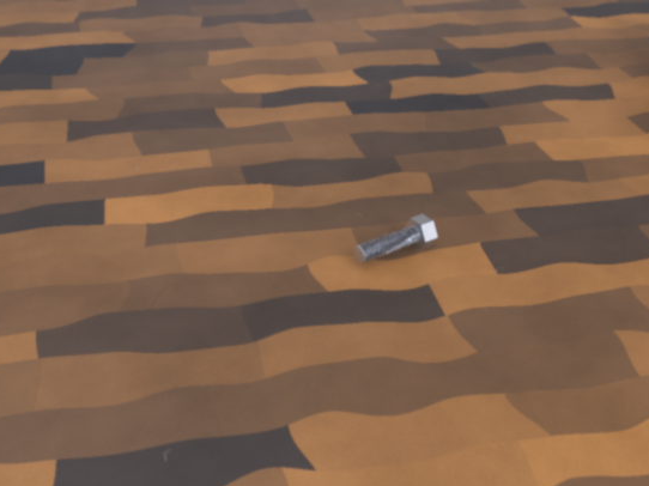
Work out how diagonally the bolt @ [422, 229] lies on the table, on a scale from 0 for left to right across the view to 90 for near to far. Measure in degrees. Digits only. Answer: 34
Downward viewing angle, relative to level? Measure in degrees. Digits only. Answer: 32
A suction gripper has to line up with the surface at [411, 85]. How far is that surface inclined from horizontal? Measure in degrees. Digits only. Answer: 0
